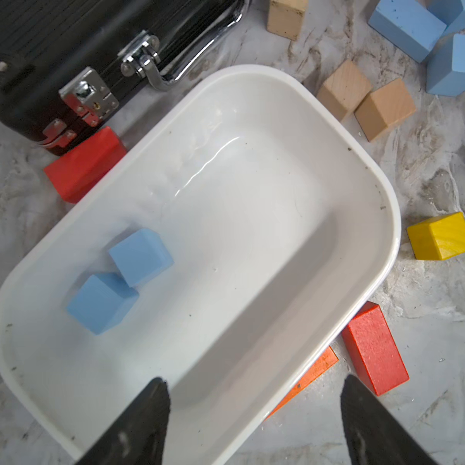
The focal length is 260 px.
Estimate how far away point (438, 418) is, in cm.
23.0
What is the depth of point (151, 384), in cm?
8.9
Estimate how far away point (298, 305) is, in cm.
21.6
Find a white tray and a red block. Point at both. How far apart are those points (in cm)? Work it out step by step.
White tray: at (266, 199), depth ≈ 22.5 cm
Red block: at (366, 334), depth ≈ 19.9 cm
Difference across the image ≈ 12.6 cm
Depth difference = 22.5 - 19.9 = 2.6 cm
Distance = √(difference across the image² + depth difference²) = √(12.6² + 2.6²) = 12.9 cm
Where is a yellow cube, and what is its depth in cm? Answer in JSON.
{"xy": [439, 236], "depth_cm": 20.6}
